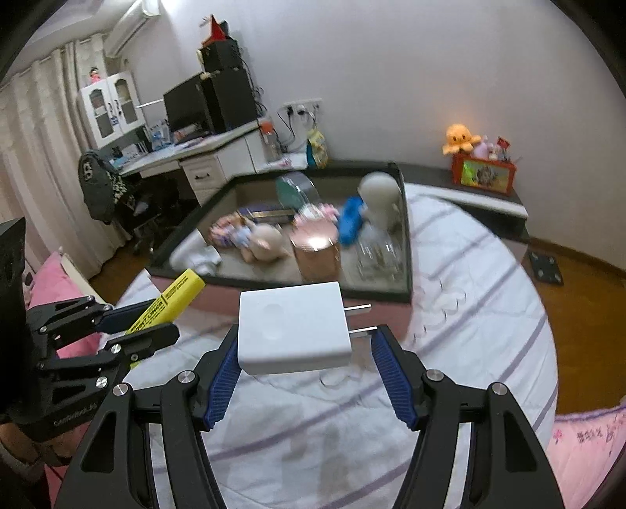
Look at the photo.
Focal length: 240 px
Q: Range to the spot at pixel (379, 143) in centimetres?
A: about 118.0 cm
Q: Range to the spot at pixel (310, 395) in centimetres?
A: about 16.8 cm
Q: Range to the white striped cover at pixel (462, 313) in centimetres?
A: about 18.7 cm
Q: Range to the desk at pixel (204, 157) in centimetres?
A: about 105.1 cm
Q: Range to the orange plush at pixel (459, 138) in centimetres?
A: about 82.6 cm
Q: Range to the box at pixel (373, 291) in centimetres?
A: about 16.1 cm
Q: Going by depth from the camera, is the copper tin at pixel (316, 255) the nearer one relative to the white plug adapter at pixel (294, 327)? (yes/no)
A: no
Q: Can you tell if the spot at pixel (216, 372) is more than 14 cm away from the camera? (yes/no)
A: no
